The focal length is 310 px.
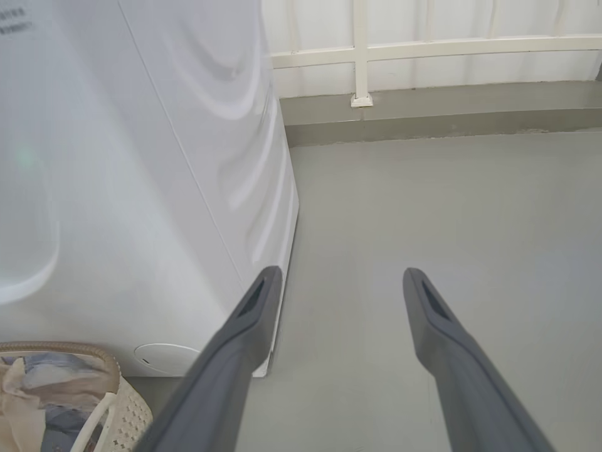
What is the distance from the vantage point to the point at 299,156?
0.915 metres

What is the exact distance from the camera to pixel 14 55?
16.6 centimetres

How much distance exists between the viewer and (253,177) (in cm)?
40.5

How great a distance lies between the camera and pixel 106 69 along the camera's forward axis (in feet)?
0.584

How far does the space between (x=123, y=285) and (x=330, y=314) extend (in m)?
0.300

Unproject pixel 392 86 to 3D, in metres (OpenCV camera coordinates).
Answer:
(0.304, -0.461, 0.985)

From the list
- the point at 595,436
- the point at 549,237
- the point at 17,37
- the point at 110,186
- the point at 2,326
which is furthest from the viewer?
the point at 549,237

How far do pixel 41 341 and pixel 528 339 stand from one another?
2.113 ft

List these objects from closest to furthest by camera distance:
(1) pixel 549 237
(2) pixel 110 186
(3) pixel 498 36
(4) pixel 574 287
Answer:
(2) pixel 110 186 → (4) pixel 574 287 → (1) pixel 549 237 → (3) pixel 498 36

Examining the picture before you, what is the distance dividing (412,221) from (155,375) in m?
0.516

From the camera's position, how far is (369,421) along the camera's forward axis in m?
0.368

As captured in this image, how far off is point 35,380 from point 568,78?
56.55 inches

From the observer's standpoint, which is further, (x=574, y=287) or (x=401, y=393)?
(x=574, y=287)

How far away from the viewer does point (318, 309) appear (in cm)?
50.6

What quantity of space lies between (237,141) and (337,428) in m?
0.363

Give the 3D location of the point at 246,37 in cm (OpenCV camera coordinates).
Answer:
(-6.6, -23.4, 38.5)

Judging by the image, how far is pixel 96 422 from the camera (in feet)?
1.000

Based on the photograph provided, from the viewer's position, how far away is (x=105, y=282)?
0.300m

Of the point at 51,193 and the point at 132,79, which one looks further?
the point at 51,193

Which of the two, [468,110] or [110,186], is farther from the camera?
[468,110]

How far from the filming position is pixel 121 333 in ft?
1.202

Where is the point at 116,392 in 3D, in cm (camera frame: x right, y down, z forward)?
(-19.2, 17.4, 33.5)

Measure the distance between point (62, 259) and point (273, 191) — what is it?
287 mm
